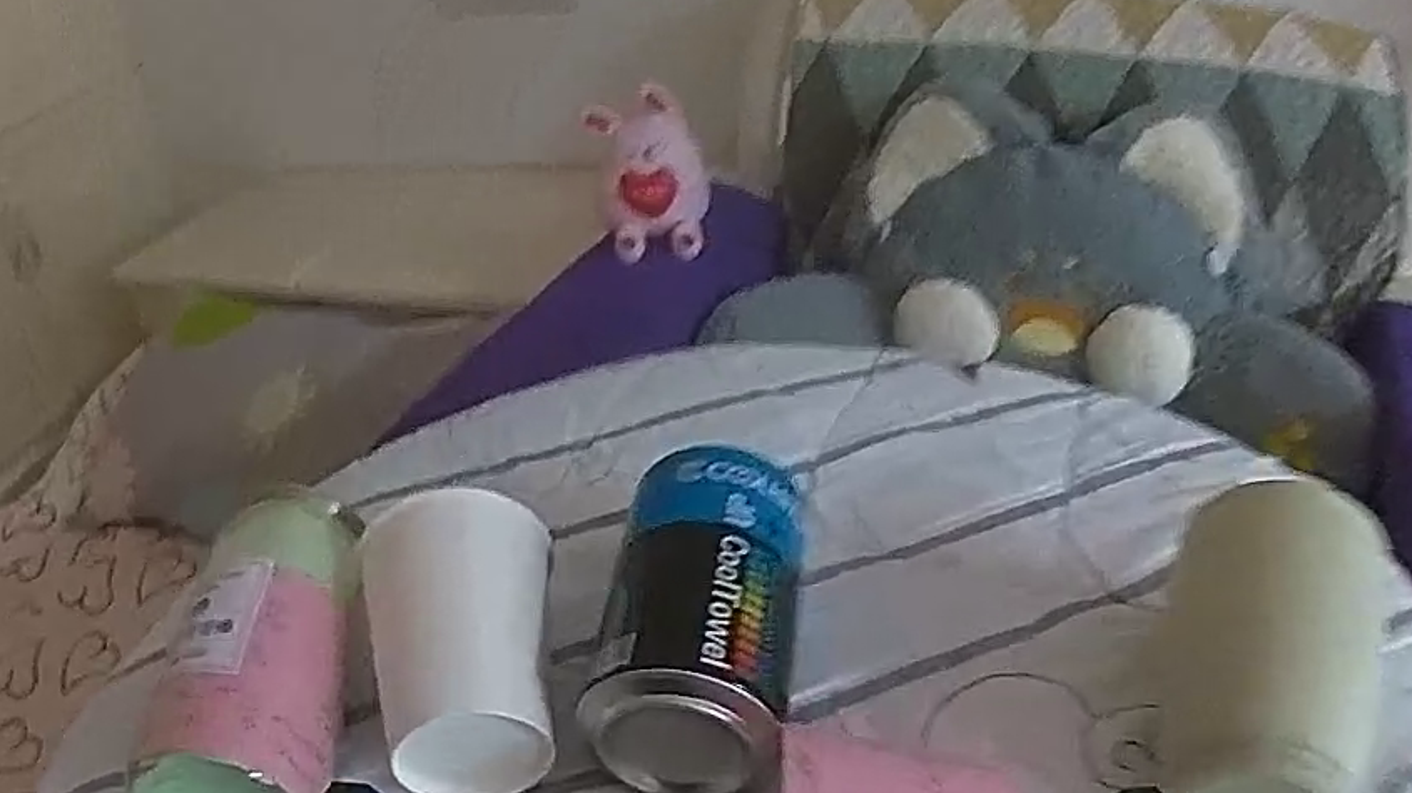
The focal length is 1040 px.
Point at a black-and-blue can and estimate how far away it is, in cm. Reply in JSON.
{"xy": [699, 633], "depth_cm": 29.6}
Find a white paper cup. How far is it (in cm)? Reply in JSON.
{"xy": [455, 641], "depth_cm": 30.6}
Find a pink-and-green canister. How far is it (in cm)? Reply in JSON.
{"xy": [251, 681], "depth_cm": 29.0}
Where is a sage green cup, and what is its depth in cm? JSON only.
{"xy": [1279, 665], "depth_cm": 26.0}
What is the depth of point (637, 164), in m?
0.928
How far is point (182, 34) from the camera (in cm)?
154.9
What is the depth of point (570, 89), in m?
1.360
